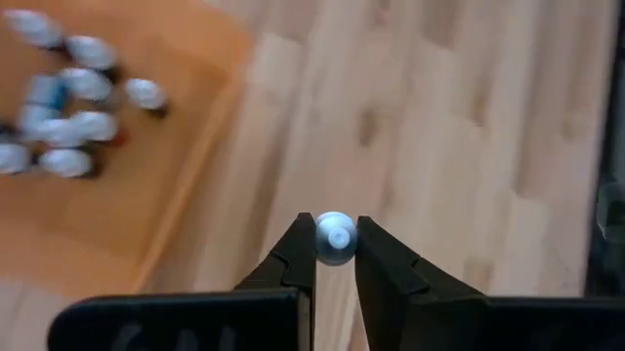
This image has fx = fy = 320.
The z-distance from the camera to pixel 158,265 is 24 cm.
Straight-line distance, pixel 478,287 to pixel 461,261: 3 cm.
In camera coordinates, pixel 461,261 has a depth of 29 cm.
